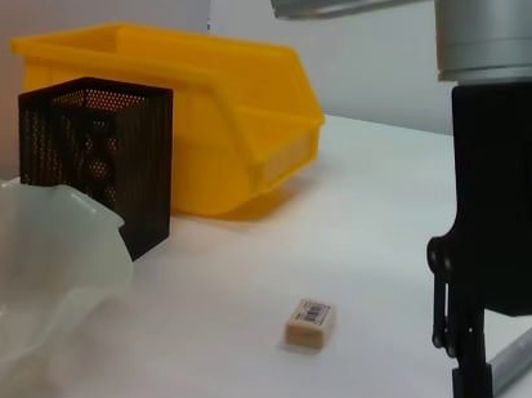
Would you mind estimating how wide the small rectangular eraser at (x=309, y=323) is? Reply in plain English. For the small rectangular eraser at (x=309, y=323), the width is 25 millimeters.
